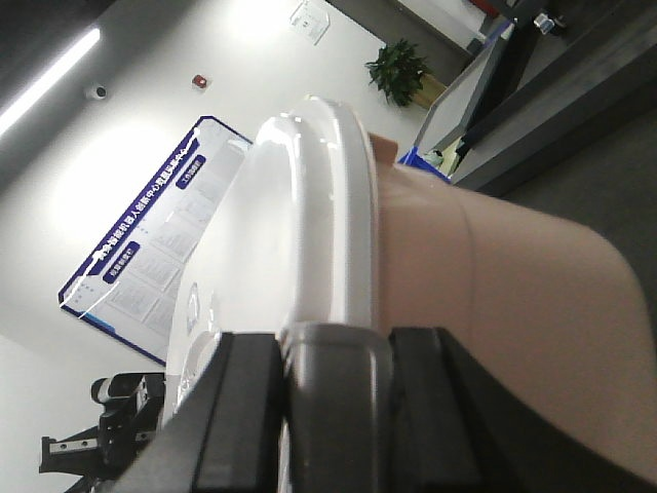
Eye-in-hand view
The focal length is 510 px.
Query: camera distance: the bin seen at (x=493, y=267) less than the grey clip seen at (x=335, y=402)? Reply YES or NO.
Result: NO.
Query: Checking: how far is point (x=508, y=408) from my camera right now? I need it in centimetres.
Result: The depth is 8.4 centimetres.
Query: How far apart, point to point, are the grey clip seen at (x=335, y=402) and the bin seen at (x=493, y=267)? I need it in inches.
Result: My estimate is 3.5 inches.
